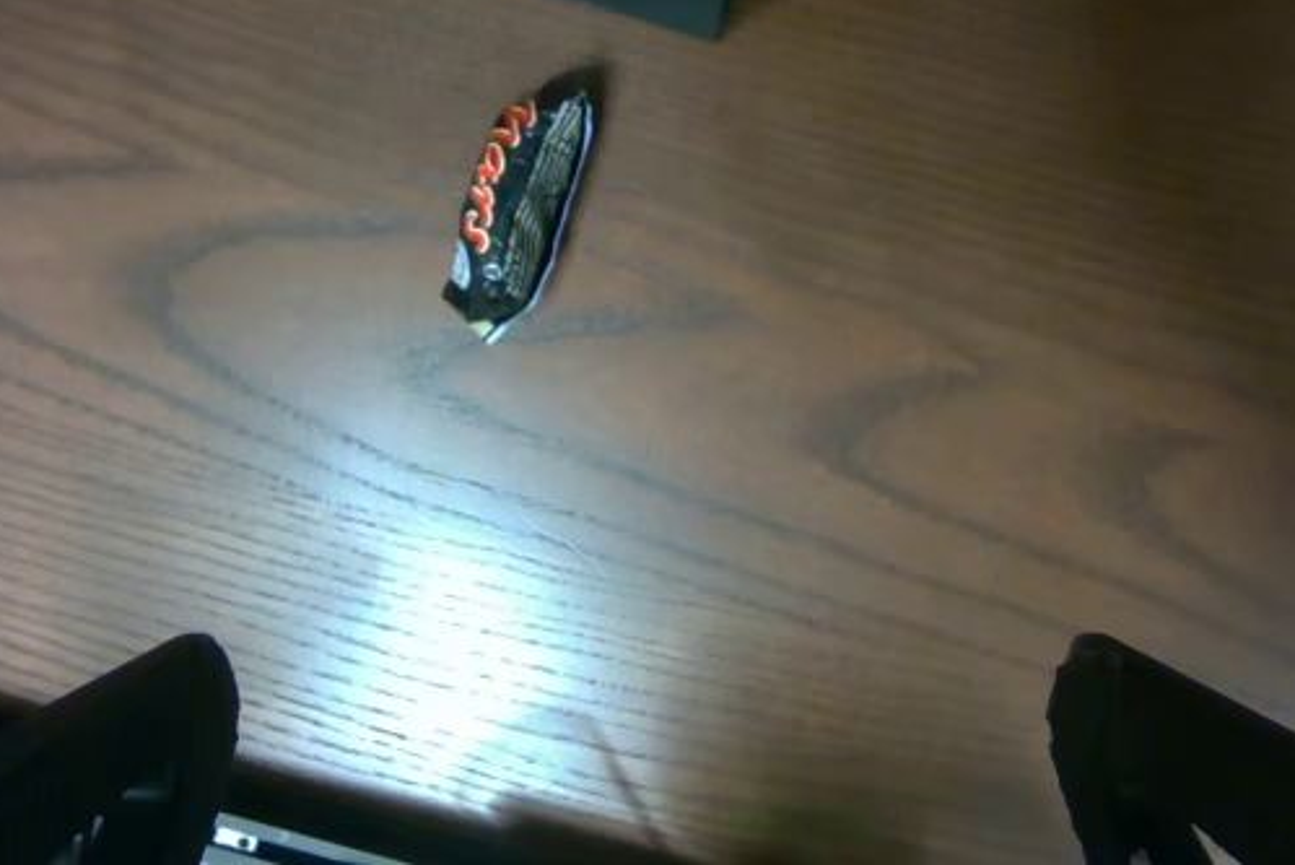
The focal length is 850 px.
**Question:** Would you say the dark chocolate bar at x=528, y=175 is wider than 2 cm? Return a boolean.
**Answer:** true

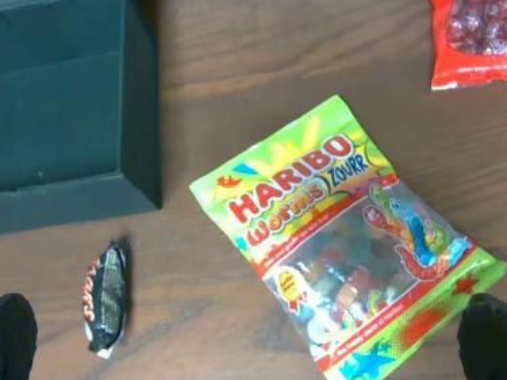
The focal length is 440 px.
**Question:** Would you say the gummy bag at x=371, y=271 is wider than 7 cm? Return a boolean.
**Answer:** true

